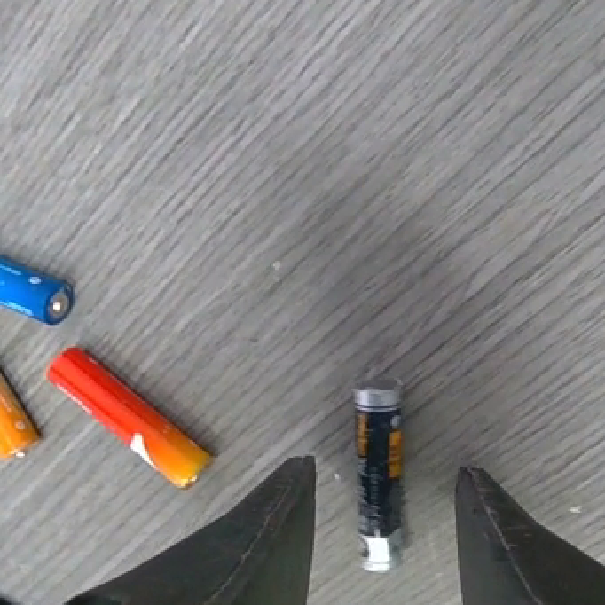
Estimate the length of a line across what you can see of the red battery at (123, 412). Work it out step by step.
Physical size ~ 4.2 cm
Edges: (58, 358), (197, 474)
Size in pixels = sqrt((197 - 58)**2 + (474 - 358)**2) = 181 px
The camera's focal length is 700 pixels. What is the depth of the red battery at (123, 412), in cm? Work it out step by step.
Depth = focal length * physical size / size in pixels = 700 * 4.2 / 181 = 16.2 cm
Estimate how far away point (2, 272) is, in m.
0.156
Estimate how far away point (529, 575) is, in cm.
8.8
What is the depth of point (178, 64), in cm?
14.1
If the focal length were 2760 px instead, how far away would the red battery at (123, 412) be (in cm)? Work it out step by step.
Depth = focal length * physical size / size in pixels = 2760 * 4.2 / 181 = 64.0 cm
